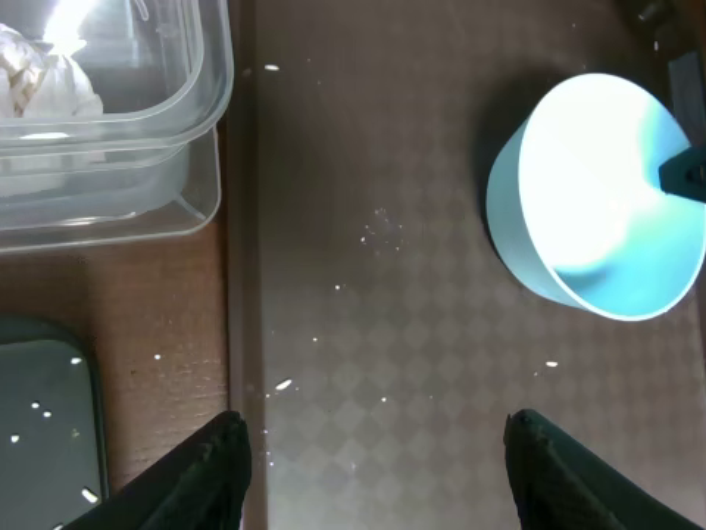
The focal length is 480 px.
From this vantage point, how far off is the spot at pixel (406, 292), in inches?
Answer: 9 inches
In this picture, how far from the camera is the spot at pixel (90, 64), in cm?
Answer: 20 centimeters
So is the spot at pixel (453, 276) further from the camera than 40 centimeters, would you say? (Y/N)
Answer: N
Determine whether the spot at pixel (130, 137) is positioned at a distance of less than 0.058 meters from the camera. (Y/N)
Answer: N
